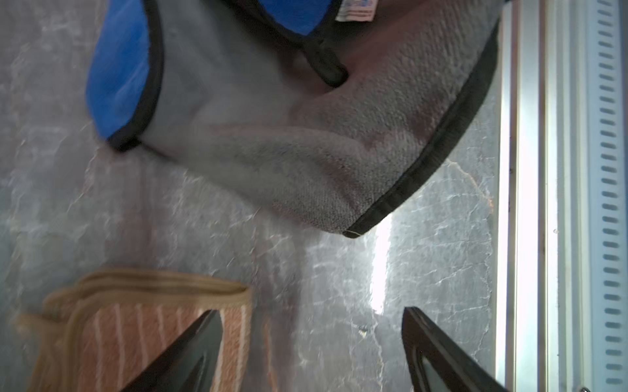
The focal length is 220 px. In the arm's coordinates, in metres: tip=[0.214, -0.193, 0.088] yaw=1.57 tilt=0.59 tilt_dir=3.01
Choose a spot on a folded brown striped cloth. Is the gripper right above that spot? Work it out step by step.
Folded brown striped cloth: at (136, 326)
Spot straight below the gripper: (303, 274)
Gap right in the image ≈ -0.109 m
Gap up in the image ≈ -0.024 m
Image right, in the arm's axes = (cos(yaw), sin(yaw)) = (cos(1.57), sin(1.57)) = (0.001, 1.000)
Image up, in the arm's axes = (-sin(yaw), cos(yaw)) = (-1.000, 0.001)
Move = gap right × image right + gap up × image up = -0.109 × (0.001, 1.000) + (-0.024) × (-1.000, 0.001) = (0.024, -0.109) m
Goal = tip + move = (0.214, -0.193) + (0.024, -0.109) = (0.238, -0.302) m
Length of the move = √(0.024² + (-0.109)²) = 0.112 m
Lined up (within 0.02 m)? 0.112 ≥ 0.02, so no
